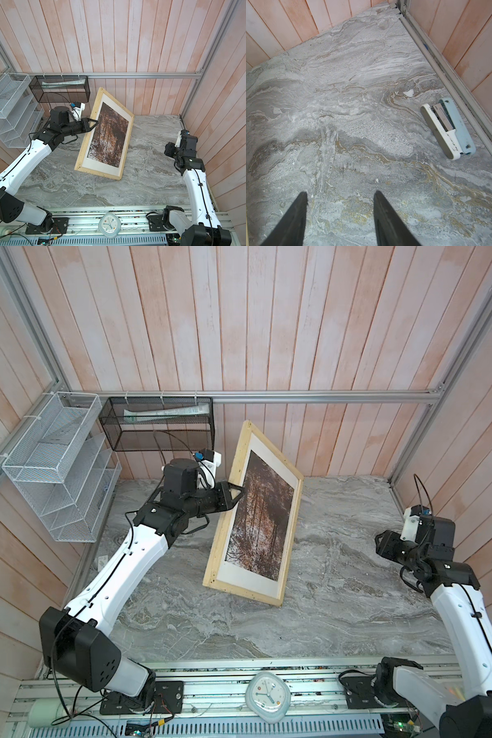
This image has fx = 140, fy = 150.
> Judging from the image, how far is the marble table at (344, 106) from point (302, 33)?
0.301 m
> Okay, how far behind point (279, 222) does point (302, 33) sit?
0.361 m
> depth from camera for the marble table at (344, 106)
0.344 m
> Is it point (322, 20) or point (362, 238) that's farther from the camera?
point (322, 20)
